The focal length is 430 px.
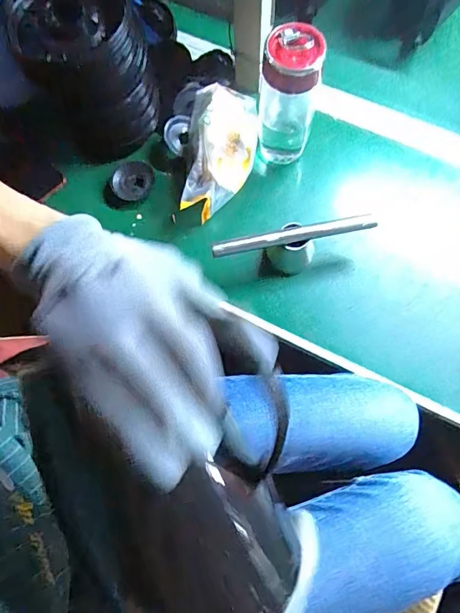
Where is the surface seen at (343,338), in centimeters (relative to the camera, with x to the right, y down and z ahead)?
(14.8, 4.2, 56.3)

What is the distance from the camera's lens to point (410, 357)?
542mm

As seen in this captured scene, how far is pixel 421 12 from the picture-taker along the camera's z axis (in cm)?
64.0

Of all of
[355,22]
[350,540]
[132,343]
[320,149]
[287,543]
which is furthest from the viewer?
[355,22]

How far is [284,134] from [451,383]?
0.385 meters

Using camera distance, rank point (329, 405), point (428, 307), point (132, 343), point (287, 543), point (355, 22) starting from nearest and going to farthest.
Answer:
point (132, 343) → point (287, 543) → point (329, 405) → point (428, 307) → point (355, 22)

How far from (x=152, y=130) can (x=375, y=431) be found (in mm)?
500

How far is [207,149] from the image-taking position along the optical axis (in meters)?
0.564

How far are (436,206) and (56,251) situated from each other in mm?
600

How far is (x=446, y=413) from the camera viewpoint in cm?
51.4

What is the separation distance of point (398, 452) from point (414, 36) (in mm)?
607

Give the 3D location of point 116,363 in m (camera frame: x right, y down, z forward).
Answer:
(-0.052, 0.026, 0.198)

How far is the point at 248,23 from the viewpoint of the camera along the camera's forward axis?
58.2 cm

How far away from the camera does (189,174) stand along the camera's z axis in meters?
0.566

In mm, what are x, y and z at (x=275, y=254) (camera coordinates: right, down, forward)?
(59, -67, 561)

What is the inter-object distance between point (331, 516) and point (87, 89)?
1.878 feet

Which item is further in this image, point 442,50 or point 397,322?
point 442,50

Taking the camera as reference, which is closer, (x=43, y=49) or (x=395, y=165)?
(x=43, y=49)

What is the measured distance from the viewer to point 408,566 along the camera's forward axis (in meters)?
0.367

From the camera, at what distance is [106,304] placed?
0.651 feet

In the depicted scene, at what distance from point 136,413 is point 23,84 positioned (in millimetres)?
557

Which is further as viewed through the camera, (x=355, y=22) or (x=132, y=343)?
(x=355, y=22)

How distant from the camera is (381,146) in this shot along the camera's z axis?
0.614 m
